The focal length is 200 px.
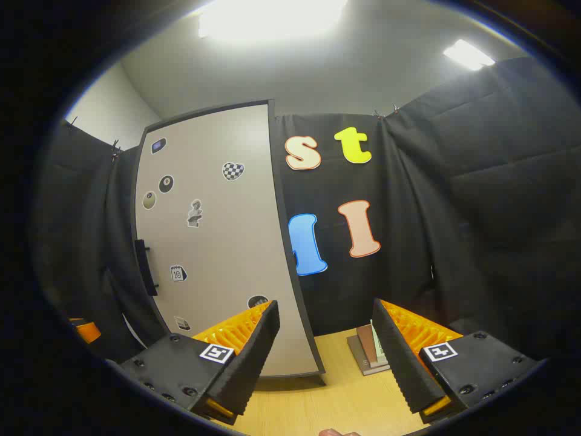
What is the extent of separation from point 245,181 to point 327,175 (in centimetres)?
68.7

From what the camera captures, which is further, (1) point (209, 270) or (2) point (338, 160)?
(2) point (338, 160)

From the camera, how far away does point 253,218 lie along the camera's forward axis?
383mm

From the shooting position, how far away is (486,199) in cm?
46.0

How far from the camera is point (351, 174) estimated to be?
97.4cm

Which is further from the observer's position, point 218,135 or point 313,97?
point 313,97

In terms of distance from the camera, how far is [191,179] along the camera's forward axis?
0.39 metres

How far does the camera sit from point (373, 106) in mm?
1031

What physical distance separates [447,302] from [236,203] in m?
0.98

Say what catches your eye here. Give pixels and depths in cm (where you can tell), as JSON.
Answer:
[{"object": "cabinet", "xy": [212, 243], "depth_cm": 37.8}, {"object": "handle", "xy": [146, 266]}]

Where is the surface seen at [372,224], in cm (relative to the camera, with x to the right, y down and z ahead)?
(41.2, 3.6, 91.9)

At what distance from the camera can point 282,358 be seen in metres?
0.36

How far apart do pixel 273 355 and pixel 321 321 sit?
26.96 inches

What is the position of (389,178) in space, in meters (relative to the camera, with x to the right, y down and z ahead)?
(0.503, -0.235, 0.892)

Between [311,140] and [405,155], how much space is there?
0.53 metres

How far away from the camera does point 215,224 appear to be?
15.00 inches

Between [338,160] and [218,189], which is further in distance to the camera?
[338,160]

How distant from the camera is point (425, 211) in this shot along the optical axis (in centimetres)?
74.1
